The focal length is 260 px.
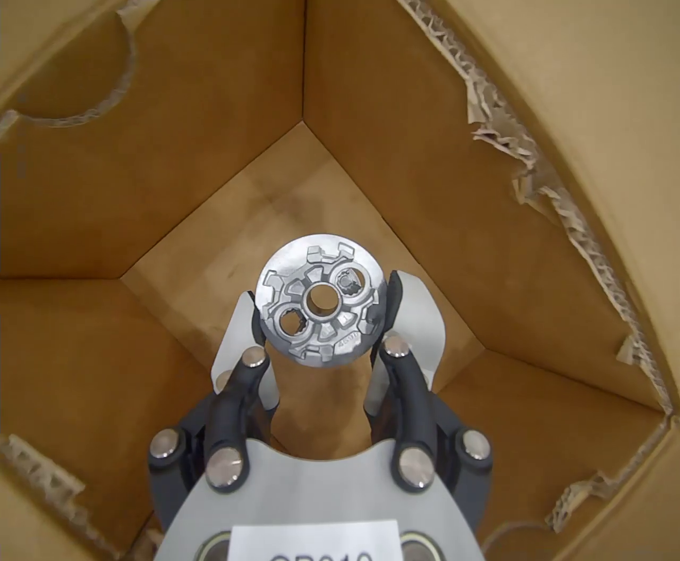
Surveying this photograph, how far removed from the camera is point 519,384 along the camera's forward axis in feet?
0.67

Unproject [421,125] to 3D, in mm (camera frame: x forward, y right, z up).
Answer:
(125, 45, 80)

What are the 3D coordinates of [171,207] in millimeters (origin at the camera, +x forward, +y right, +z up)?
(194, -124, 57)

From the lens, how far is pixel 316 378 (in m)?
0.24

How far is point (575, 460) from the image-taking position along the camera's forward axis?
0.453ft

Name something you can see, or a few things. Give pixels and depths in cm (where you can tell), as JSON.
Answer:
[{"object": "bare box floor", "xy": [298, 213], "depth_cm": 23.8}, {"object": "round grey metal disc", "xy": [321, 308]}]

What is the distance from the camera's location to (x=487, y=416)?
204mm

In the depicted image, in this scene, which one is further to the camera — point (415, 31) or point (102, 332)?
point (102, 332)

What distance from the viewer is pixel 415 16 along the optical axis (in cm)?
8.8

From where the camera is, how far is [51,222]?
122 mm

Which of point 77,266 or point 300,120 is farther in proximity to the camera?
point 300,120

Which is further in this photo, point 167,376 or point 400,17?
point 167,376

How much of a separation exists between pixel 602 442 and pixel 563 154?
161 millimetres

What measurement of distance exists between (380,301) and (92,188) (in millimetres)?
156

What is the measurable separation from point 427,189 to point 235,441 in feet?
0.52

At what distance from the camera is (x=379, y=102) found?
0.14 meters

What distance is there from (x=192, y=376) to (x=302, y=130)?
0.769 feet

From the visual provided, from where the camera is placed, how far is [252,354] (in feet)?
0.29
